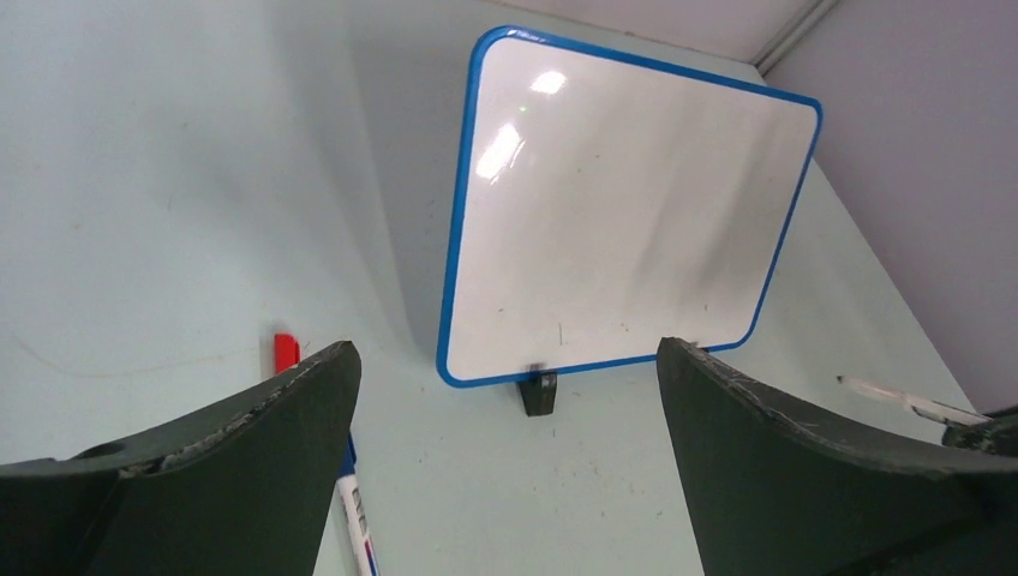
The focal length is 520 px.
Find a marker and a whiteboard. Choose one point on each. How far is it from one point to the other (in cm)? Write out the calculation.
Marker: pixel (287, 347), depth: about 30.6 cm
Whiteboard: pixel (634, 156), depth: about 32.6 cm
Difference in the image plane: about 24.2 cm
Depth difference = 32.6 - 30.6 = 2.0 cm
Total distance = sqrt(difference in the image plane^2 + depth difference^2) = sqrt(24.2^2 + 2.0^2) = 24.3 cm
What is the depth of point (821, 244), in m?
0.653
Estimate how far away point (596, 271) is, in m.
0.347
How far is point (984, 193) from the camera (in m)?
0.627
